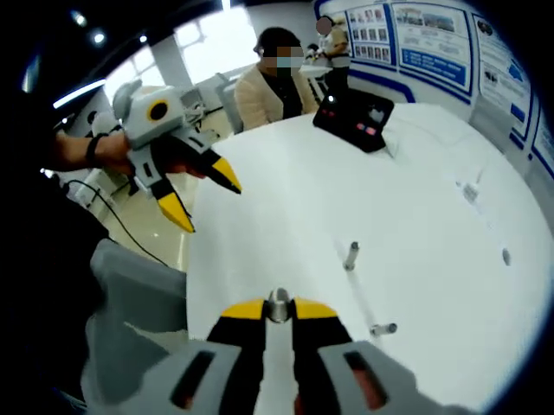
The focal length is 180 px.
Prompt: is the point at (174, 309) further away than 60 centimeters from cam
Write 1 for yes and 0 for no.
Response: 0

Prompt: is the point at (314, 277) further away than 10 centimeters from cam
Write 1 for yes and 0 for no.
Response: 1

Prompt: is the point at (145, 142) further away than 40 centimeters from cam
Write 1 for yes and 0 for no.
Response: 0

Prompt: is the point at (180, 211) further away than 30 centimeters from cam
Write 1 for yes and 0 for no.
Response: 0

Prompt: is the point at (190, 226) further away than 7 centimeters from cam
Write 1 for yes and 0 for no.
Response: 1

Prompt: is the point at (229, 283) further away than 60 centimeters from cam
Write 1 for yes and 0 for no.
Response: 0

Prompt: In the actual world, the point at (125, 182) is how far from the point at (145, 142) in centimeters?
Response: 389.6

